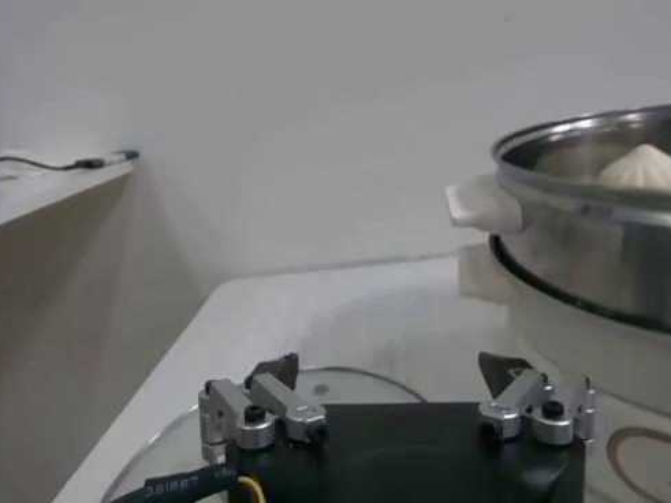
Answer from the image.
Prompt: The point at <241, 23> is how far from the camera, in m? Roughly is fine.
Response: 0.60 meters

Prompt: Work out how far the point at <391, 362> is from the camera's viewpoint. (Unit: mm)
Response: 470 millimeters

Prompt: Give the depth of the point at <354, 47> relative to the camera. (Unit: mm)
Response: 597 millimeters

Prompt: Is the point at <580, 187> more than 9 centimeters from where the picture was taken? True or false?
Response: true

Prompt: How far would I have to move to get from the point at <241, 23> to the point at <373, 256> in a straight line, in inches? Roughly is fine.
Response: 15 inches

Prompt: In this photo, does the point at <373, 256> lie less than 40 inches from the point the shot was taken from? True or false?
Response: true

